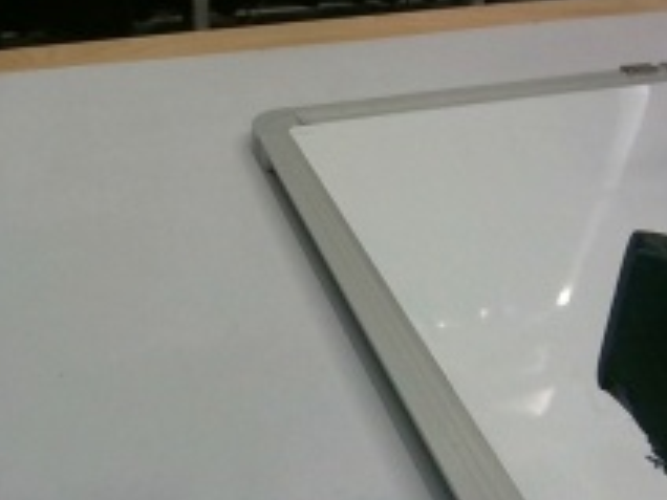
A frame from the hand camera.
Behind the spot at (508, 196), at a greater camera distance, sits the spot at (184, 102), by 0.074 meters.
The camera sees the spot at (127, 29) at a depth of 1.698 meters.
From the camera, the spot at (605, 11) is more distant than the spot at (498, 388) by 0.321 meters.
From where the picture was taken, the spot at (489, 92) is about 0.385 meters away.
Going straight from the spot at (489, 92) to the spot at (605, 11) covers 0.221 meters.
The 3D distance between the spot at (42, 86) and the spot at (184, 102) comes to 0.094 meters.
